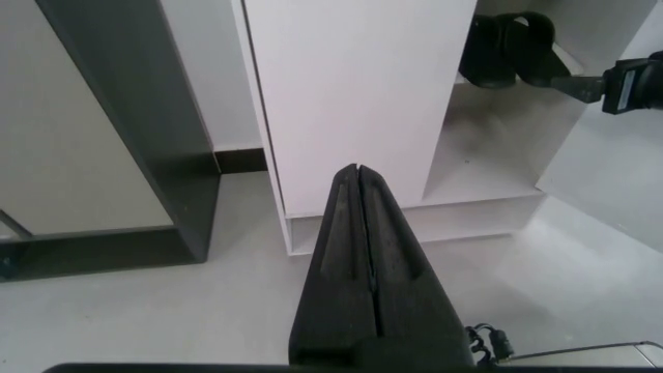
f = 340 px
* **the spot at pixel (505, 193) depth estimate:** 544 mm
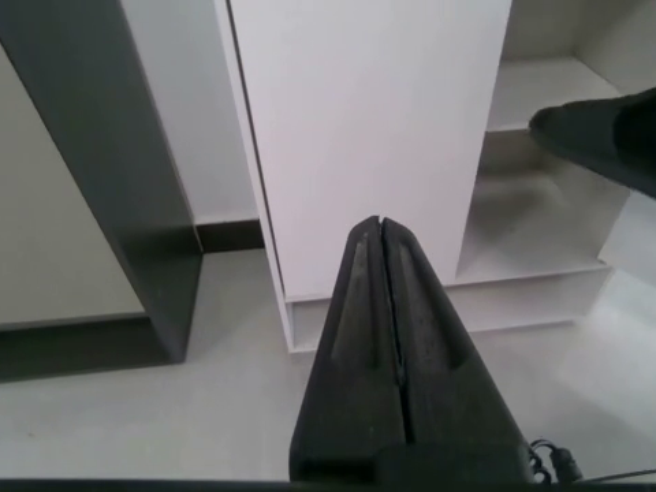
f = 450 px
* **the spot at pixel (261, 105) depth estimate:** 383 mm
